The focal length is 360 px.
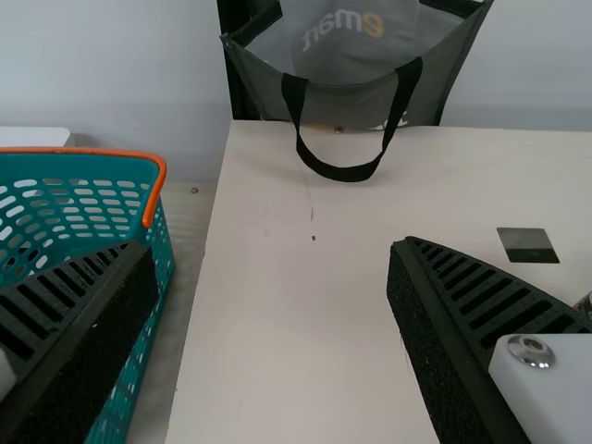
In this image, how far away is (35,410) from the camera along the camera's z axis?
0.061 m

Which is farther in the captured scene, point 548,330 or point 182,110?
point 182,110

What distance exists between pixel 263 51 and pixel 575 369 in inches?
16.59

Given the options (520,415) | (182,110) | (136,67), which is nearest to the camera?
(520,415)

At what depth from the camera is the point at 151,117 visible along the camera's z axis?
0.780 meters

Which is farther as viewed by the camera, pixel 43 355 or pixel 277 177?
pixel 277 177

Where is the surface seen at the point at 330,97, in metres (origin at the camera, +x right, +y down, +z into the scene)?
(0.036, -0.124, 0.378)

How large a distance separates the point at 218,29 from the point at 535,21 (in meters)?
0.566

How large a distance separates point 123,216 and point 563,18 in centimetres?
81.9

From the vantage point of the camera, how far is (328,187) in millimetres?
491

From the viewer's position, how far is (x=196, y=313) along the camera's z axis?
37.6 centimetres

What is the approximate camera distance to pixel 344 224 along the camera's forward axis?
0.452 meters

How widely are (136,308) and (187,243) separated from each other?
514mm

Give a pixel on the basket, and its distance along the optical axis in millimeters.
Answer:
(83, 212), 535 millimeters

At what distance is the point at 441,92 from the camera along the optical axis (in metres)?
0.520

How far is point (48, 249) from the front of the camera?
21.82 inches

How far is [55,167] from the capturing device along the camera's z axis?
478 millimetres

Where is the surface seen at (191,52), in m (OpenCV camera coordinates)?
(-0.198, -0.308, 0.674)
